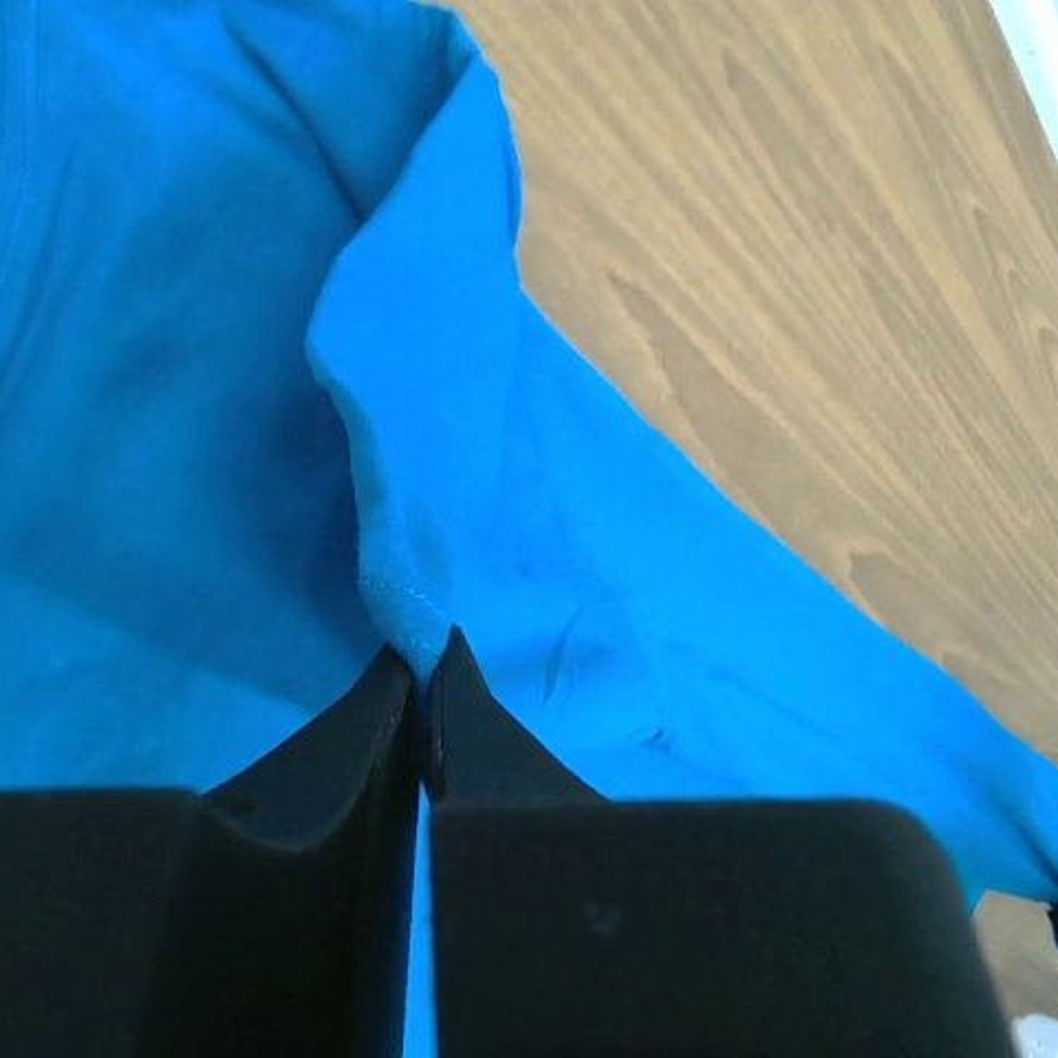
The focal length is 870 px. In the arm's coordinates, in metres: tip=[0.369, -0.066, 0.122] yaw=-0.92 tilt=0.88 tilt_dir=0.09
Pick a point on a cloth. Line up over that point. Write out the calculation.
Cloth: at (203, 408)
Spot straight below the gripper: (233, 545)
Gap right in the image ≈ -0.005 m
Gap up in the image ≈ 0.038 m
Image right, in the arm's axes = (cos(yaw), sin(yaw)) = (cos(-0.92), sin(-0.92)) = (0.606, -0.796)
Image up, in the arm's axes = (-sin(yaw), cos(yaw)) = (0.796, 0.606)
Move = gap right × image right + gap up × image up = -0.005 × (0.606, -0.796) + 0.038 × (0.796, 0.606) = (0.027, 0.027) m
Target = tip + move = (0.369, -0.066) + (0.027, 0.027) = (0.396, -0.039) m
Length of the move = √(0.027² + 0.027²) = 0.038 m
Lined up before the move (within 0.02 m)? 0.038 ≥ 0.02, so no
